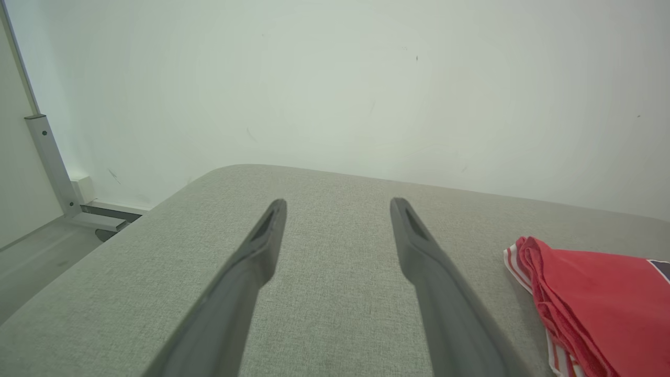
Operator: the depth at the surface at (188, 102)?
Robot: 65.1cm
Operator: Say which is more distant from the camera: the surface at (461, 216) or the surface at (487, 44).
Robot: the surface at (487, 44)
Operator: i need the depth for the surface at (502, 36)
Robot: 52.9cm
